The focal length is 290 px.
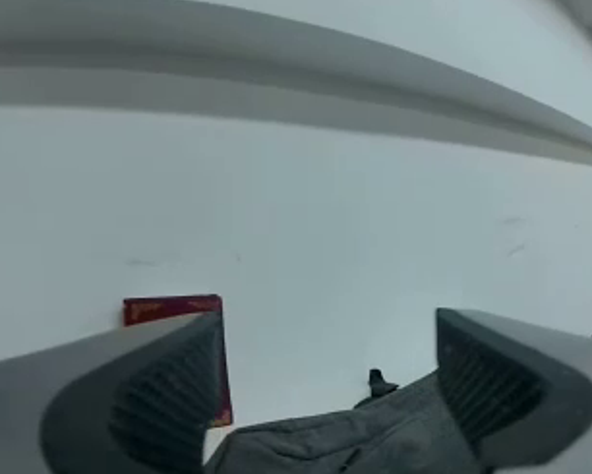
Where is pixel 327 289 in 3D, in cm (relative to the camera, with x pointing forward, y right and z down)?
(60.7, 6.4, 10.8)

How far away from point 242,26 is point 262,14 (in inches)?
1.89

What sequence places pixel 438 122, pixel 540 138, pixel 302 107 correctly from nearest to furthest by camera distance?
pixel 302 107 < pixel 438 122 < pixel 540 138

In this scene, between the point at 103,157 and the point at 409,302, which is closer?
the point at 103,157

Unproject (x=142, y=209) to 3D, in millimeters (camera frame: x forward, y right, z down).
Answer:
(504, -276, -40)

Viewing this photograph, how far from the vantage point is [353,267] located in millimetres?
629

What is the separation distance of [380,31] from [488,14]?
71.8 centimetres

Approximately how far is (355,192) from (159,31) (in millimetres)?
536

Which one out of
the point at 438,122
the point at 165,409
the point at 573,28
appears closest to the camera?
the point at 165,409

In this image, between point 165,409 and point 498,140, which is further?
point 498,140

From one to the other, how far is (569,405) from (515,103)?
117.6cm

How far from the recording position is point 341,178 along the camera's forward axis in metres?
0.638

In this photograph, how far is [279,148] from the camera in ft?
1.960

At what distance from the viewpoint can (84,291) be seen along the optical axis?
461mm

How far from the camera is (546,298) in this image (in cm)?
88.4

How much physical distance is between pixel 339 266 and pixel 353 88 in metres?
0.451

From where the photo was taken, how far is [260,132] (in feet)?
1.917

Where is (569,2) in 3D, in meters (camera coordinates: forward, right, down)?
(1.544, 2.736, -2.236)

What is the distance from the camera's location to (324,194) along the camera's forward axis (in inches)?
24.48

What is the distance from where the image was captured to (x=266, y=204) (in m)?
0.578

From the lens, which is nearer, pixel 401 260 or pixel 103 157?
pixel 103 157

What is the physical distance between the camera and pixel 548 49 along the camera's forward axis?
96.5cm

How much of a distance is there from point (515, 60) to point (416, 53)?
61.0 cm
